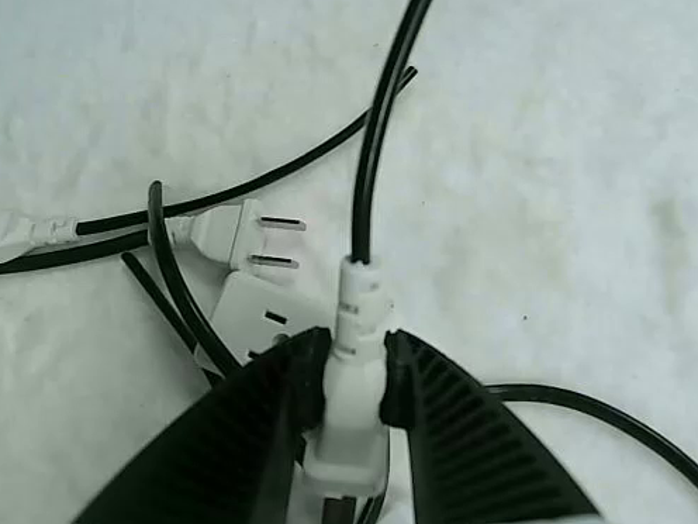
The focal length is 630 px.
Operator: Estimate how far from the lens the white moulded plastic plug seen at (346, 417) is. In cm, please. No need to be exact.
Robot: 13 centimetres
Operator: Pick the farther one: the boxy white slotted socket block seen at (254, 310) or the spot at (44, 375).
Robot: The spot at (44, 375)
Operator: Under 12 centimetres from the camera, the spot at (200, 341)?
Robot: No
